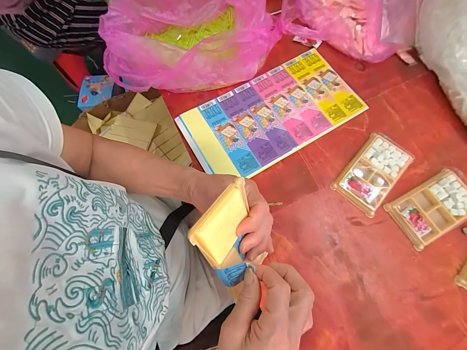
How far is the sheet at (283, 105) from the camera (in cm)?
42.6
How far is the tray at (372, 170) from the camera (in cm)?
37.9
